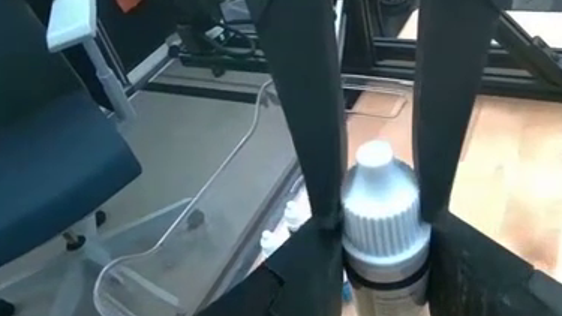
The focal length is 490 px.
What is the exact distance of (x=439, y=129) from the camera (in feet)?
0.266

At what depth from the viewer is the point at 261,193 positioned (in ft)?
1.593

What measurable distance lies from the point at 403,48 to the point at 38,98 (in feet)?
3.567

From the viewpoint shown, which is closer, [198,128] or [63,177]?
[63,177]

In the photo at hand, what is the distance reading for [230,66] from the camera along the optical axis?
697 mm

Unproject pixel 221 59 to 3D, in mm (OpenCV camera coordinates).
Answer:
(-82, -139, 696)

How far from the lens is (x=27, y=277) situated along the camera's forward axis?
161.2 cm

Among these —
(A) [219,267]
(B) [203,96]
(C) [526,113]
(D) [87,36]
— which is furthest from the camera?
(B) [203,96]

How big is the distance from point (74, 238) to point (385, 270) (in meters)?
1.589

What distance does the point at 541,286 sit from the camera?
6.5cm

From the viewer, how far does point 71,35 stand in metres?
1.102

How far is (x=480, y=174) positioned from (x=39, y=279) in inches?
60.15

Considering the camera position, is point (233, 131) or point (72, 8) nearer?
point (72, 8)

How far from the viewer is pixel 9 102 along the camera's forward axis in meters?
1.307

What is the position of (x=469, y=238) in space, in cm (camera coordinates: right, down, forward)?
(3.4, 1.5, 8.5)

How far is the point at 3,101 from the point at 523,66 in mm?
1247

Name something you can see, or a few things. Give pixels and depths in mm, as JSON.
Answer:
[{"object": "tiny food coloring bottle", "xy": [384, 246], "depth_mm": 86}]

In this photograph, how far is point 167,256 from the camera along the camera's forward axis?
461mm
